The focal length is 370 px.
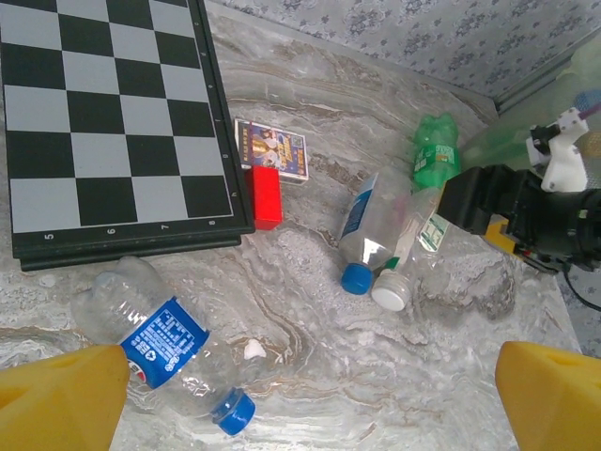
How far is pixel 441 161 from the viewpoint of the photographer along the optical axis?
19.72 inches

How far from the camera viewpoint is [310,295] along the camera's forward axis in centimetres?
39.2

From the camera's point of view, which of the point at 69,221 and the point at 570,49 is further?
the point at 570,49

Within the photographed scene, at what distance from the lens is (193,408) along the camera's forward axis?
263 millimetres

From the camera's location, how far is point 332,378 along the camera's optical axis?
1.223ft

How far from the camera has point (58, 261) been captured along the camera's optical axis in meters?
0.281

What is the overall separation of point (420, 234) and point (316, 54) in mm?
304

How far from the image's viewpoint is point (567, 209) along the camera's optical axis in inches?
11.49

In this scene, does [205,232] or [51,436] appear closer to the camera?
[51,436]

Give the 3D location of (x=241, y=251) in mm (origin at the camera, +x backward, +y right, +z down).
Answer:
(-371, -64, 25)

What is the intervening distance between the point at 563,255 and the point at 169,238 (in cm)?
32.5

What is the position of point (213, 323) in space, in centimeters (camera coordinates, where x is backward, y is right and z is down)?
(-33.3, -8.3, 8.8)

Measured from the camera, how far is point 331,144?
48.5cm

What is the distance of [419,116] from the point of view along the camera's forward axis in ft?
1.999

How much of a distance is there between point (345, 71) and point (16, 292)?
1.588 ft

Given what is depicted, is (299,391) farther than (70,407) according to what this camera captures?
Yes

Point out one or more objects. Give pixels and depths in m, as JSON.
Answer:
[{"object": "lone blue-banded bottle", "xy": [161, 343], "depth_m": 0.256}, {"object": "chessboard", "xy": [104, 113], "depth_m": 0.308}]

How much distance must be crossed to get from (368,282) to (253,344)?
133mm
